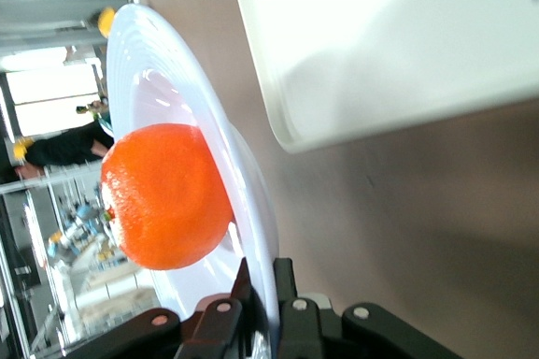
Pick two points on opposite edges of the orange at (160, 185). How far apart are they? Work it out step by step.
Actual size: about 6.8 cm
Endpoints: (141, 128), (187, 264)
Size in pixels = sqrt((187 - 141)^2 + (264 - 128)^2) = 144 px
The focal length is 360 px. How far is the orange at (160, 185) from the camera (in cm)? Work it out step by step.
Distance = focal length * actual size / size in pixels = 360 * 6.8 / 144 = 17.0 cm
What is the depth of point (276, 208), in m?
0.452
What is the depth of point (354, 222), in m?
0.300
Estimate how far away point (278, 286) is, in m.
0.132
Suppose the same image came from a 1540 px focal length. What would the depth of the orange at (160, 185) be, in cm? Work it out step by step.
Distance = focal length * actual size / size in pixels = 1540 * 6.8 / 144 = 72.7 cm
